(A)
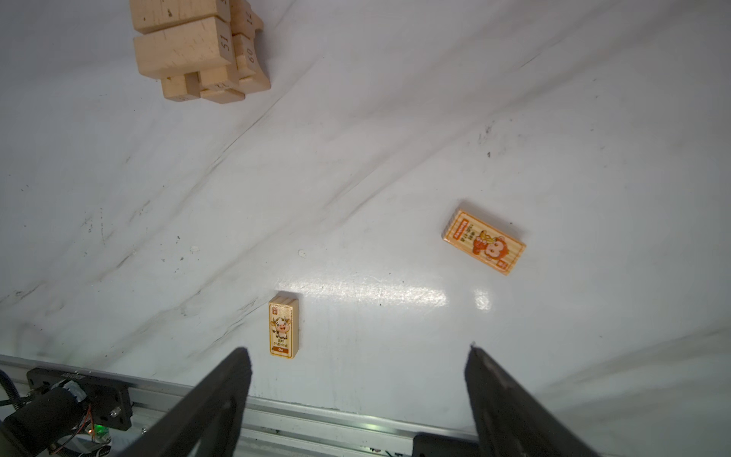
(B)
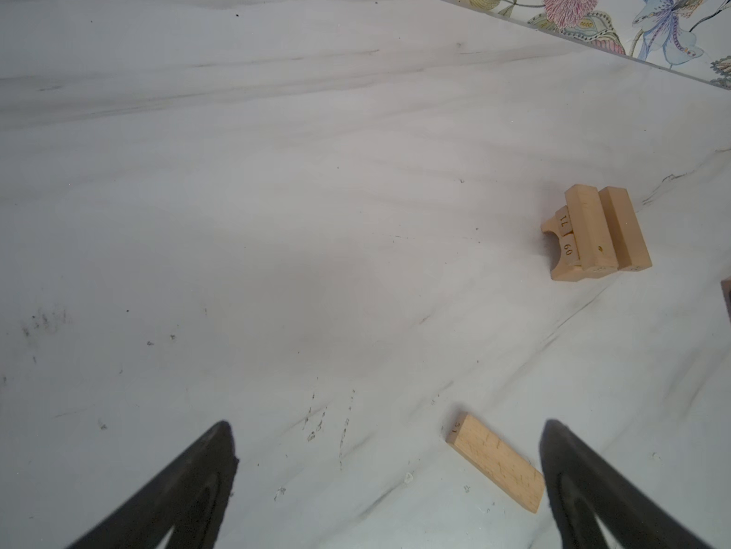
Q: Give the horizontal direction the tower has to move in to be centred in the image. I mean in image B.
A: left
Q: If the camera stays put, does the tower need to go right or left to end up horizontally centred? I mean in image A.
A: right
